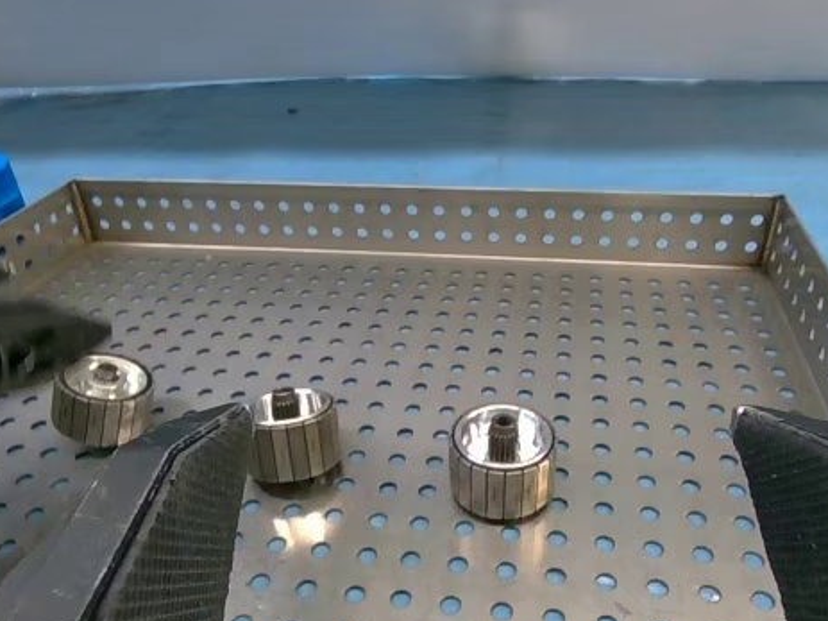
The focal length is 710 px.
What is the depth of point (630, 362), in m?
0.304
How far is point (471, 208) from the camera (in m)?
0.383
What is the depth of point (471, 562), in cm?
21.8
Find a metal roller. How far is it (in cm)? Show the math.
Pixel: (499, 442)
Opposite edges: (501, 405), (501, 519)
Size in pixels = 519 - 405 = 114 px
Actual size ≈ 3.8 cm
Depth = focal length · actual size / size in pixels = 710 · 3.8 / 114 = 23.7 cm
